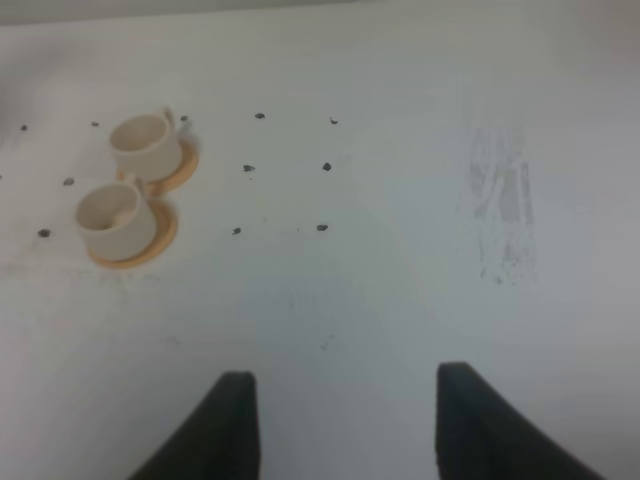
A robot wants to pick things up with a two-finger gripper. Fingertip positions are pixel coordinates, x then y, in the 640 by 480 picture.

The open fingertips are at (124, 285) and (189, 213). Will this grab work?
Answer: No

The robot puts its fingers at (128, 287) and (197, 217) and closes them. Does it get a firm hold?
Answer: No

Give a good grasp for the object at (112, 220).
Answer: [[76, 254], [164, 208]]

